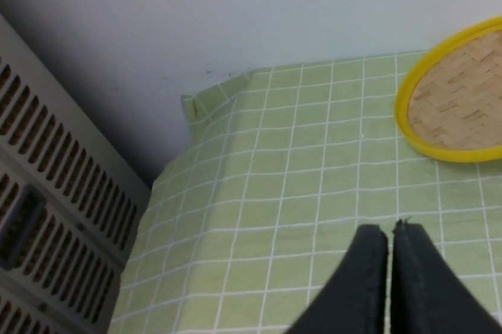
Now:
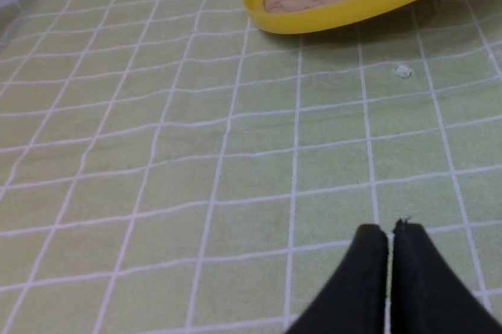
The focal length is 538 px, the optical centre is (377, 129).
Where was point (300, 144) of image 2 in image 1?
[445, 240]
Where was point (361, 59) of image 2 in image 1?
[478, 172]
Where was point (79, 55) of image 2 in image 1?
[287, 152]
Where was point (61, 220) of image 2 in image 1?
[312, 284]
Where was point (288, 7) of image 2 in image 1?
[425, 123]
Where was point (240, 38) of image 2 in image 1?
[393, 144]
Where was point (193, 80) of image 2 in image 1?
[368, 181]
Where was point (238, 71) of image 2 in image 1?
[396, 175]
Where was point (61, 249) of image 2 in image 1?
hidden
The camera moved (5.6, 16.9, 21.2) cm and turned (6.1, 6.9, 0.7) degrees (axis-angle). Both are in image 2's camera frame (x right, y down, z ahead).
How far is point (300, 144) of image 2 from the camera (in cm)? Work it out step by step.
Same point in image 1: (445, 240)
Lens distortion: small
Without the rotation = (445, 240) rotated by (-6.1, -6.9, -0.7) degrees = (383, 300)
Parallax in y = 300 − 144 = 156 px
Pixels from centre = 300 − 129 = 171 px
Depth = (focal length × move down − pixels from centre × move ahead) ÷ parallax = (538 × 16.9 − 171 × 21.2) ÷ 156 = (9092.2 − 3625.2) ÷ 156 = 5467 ÷ 156 = 35.0 cm
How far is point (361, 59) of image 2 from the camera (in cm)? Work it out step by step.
Same point in image 1: (478, 172)
Lens distortion: small
Without the rotation = (478, 172) rotated by (-6.1, -6.9, -0.7) degrees = (414, 228)
Parallax in y = 228 − 59 = 169 px
Pixels from centre = 228 − 129 = 99 px
Depth = (focal length × move down − pixels from centre × move ahead) ÷ parallax = (538 × 16.9 − 99 × 21.2) ÷ 169 = (9092.2 − 2098.8) ÷ 169 = 6993.4 ÷ 169 = 41.4 cm
